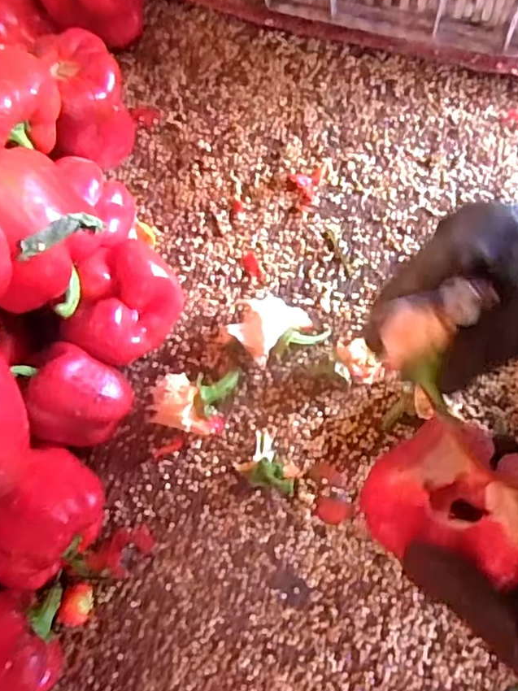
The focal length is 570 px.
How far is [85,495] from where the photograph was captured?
43.3cm

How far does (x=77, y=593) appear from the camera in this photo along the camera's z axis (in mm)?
446

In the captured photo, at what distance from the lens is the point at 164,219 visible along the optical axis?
53.6cm

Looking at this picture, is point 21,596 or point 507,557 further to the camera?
point 21,596

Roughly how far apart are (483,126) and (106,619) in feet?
1.761

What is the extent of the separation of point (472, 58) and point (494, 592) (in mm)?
472

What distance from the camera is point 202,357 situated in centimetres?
49.7

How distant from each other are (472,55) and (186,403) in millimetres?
411

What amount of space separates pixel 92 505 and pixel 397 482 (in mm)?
246

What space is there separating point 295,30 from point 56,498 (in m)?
0.480

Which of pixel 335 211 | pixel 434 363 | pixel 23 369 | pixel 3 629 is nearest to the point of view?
pixel 434 363

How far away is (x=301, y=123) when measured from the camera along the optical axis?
547 mm

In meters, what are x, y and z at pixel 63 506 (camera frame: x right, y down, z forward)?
(-0.138, 0.114, 0.423)

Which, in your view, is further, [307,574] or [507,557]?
[307,574]

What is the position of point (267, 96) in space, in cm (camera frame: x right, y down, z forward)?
(1.0, -24.3, 55.9)

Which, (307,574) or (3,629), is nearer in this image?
(3,629)

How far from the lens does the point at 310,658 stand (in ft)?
1.412

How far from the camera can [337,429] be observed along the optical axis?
0.470 meters

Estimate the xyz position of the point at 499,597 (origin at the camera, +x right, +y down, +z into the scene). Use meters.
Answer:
(0.115, 0.120, 0.265)

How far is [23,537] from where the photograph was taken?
16.01 inches

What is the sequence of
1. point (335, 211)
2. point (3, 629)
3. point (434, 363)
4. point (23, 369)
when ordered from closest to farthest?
point (434, 363) < point (3, 629) < point (23, 369) < point (335, 211)

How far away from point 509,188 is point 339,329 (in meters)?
0.206

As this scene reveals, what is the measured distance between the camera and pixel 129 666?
17.44 inches
